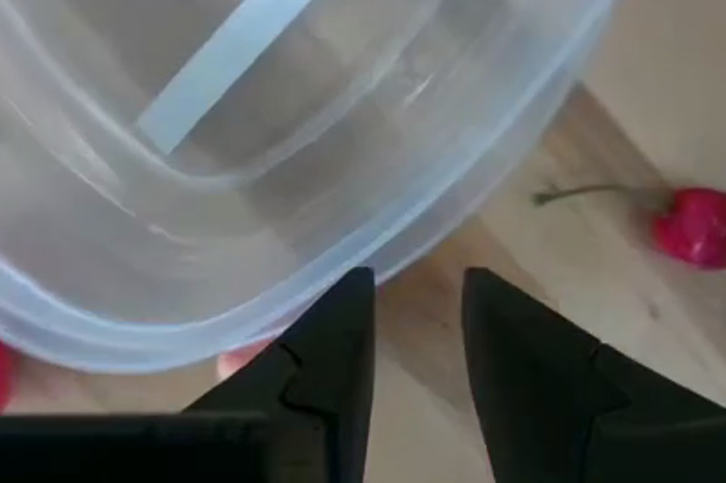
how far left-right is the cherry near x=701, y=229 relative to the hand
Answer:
That's 7.0 cm right.
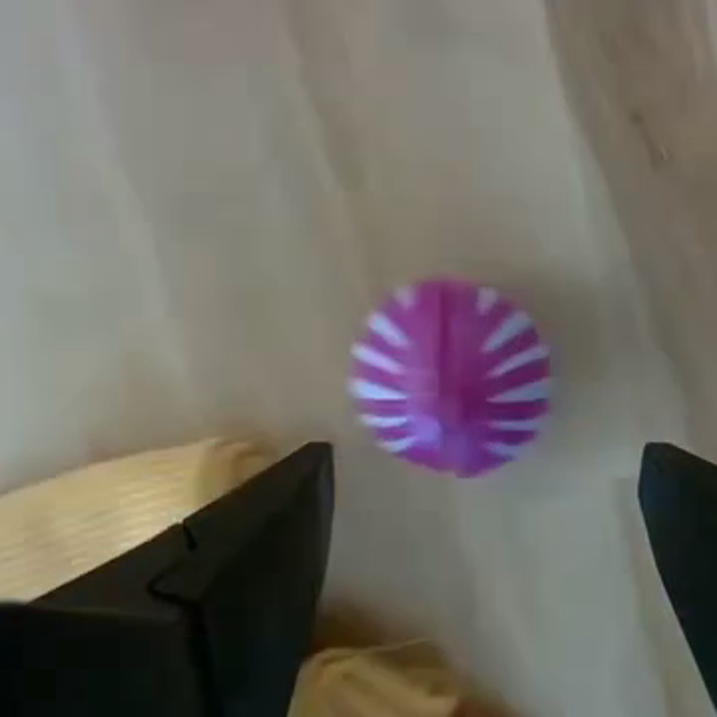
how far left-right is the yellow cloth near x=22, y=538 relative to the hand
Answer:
That's 13.0 cm left.
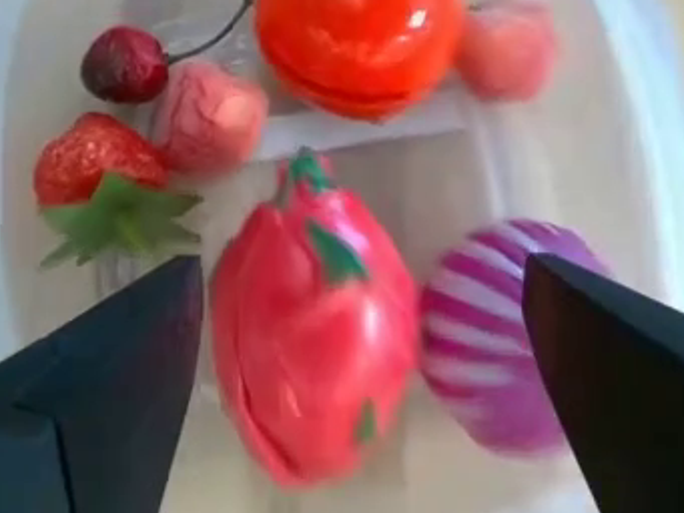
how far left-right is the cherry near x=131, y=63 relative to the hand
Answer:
That's 5.6 cm left.
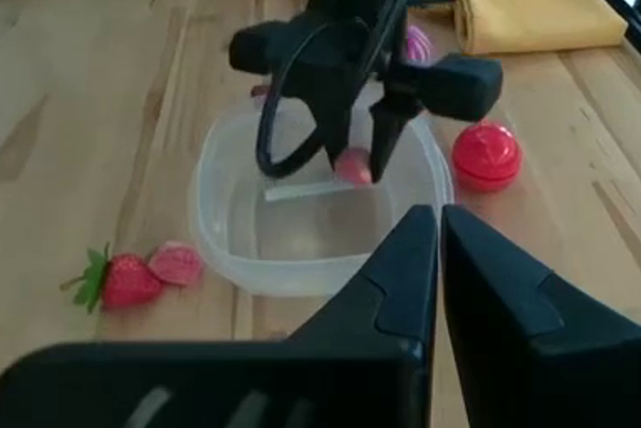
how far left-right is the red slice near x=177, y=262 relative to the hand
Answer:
That's 15.1 cm left.
